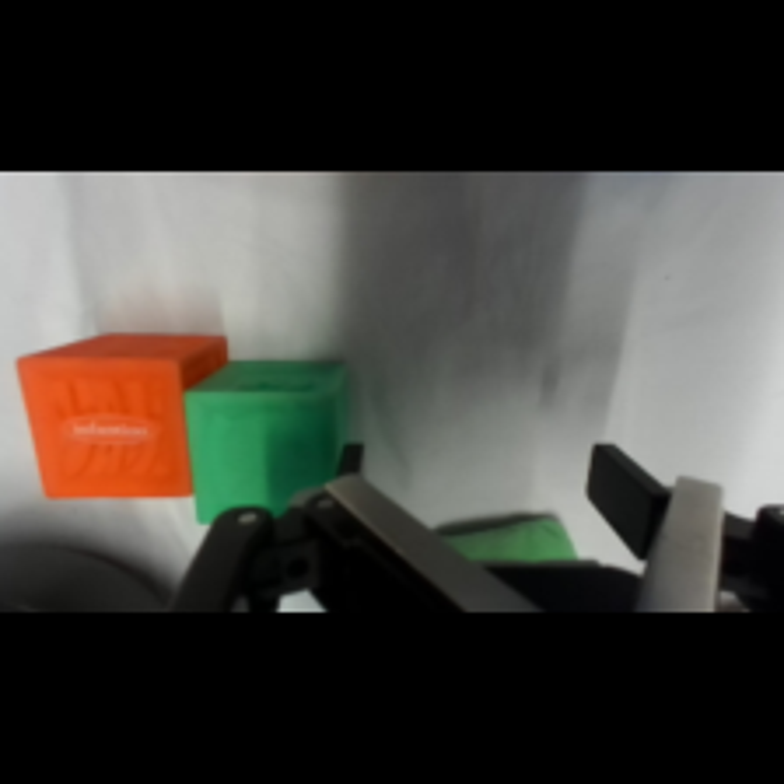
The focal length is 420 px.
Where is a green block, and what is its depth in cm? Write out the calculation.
Position in the image: (260, 435)
Edges: (190, 441), (344, 441)
Size in pixels = 344 − 190 = 154 px
Real size ≈ 5.5 cm
Distance = focal length × real size ÷ size in pixels = 420 × 5.5 ÷ 154 = 15.0 cm
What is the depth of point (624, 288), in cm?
19.4
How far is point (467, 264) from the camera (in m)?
0.187
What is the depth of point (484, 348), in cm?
19.8
